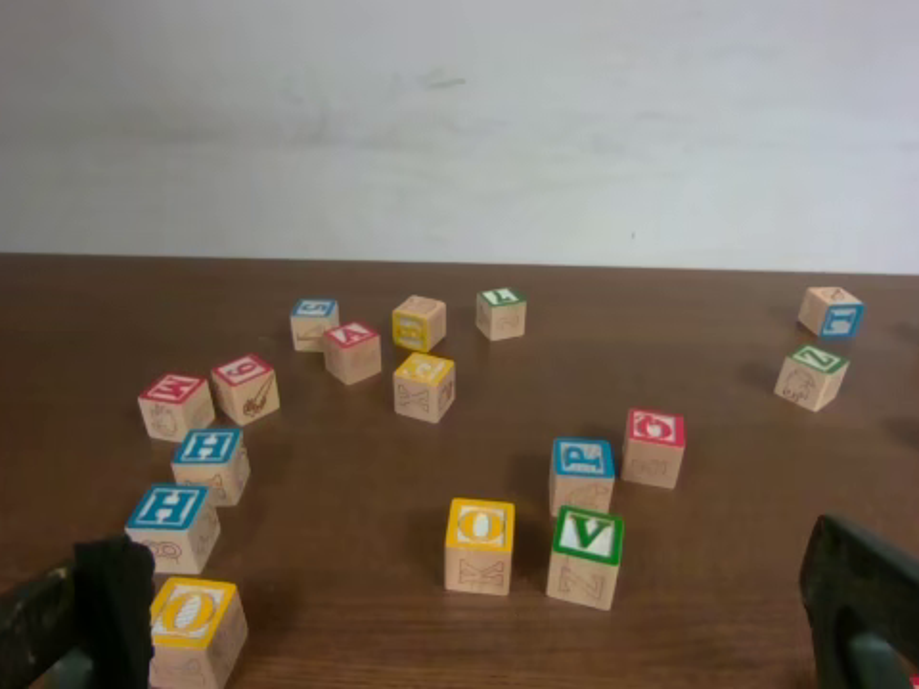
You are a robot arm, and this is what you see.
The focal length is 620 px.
Planning a pinch grasp on the cube at (586, 546): how wide is it in inches? 1.1 inches
Roughly how long would you say the cube at (586, 546) is in inches? 1.6 inches
